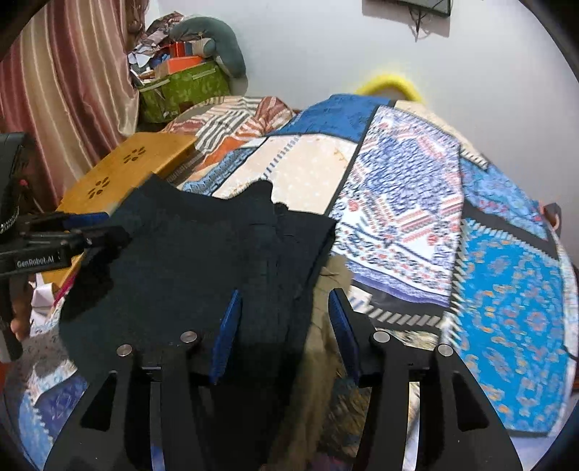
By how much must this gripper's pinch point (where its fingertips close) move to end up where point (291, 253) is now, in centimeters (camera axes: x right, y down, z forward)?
(0.5, -2.6, 4.0)

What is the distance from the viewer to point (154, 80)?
0.927m

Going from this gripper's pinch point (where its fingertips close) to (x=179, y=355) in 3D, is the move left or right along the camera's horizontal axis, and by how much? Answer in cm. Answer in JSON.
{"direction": "left", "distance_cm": 3.8}

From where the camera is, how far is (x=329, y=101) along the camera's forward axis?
397 millimetres

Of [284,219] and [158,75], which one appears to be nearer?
[284,219]

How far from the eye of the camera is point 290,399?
112 millimetres

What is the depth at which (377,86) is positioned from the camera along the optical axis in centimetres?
89.3

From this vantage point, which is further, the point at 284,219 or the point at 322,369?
the point at 284,219

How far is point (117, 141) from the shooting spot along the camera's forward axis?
41.33 inches

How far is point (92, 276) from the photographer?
0.500ft

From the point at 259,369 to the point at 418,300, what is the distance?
0.479 feet

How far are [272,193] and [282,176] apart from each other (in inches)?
1.41

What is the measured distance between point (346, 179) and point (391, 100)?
9.69 inches

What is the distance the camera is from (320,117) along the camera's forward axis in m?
0.356

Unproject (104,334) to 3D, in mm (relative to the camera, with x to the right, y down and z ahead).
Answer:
(-144, 76, 125)

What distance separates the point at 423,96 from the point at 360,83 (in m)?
0.346

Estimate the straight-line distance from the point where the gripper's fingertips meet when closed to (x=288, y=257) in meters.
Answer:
0.044

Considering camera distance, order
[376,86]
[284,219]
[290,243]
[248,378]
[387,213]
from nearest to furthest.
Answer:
[248,378] → [290,243] → [284,219] → [387,213] → [376,86]

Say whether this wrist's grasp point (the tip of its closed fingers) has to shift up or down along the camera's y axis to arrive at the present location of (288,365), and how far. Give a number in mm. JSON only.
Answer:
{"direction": "down", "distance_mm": 40}

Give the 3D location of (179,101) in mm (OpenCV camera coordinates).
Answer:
(-600, -799, 1015)

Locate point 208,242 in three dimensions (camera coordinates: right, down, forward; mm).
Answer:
(-64, 2, 186)

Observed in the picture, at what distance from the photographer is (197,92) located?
40.45 inches

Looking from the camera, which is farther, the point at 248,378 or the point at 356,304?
the point at 356,304

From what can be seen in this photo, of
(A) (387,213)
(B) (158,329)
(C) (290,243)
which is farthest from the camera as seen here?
(A) (387,213)

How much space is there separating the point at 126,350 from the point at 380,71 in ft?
4.283

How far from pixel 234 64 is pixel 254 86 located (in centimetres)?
22.1

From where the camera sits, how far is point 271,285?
0.145 metres
